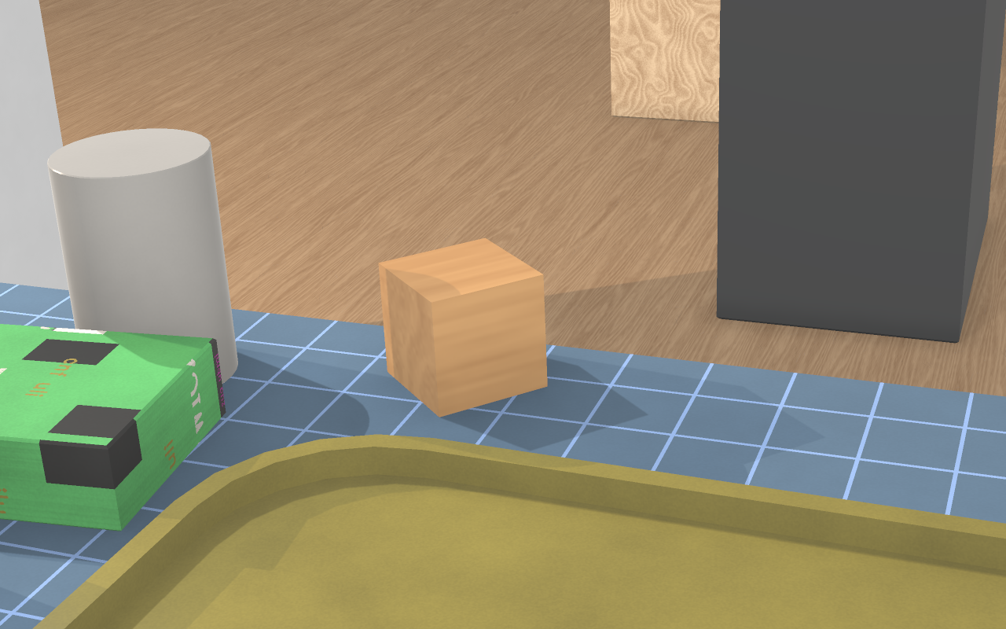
> From the camera's point of view, is the spot at pixel (863,564) or the cylinder @ (144,236) farther away?
cylinder @ (144,236)
> Tell me the distance from the viewpoint to the spot at pixel (91,129). Measure in mm. Digits only.
3011
> From where this photo was taken, how far away is the spot at pixel (378,332)? Measure in mm. Digits only.
548
> The spot at pixel (949,480) — depth? Measure in mm. Digits only.
437
> Need depth of the spot at pixel (462,329) from the camera. Measure in mm. Digits only.
480
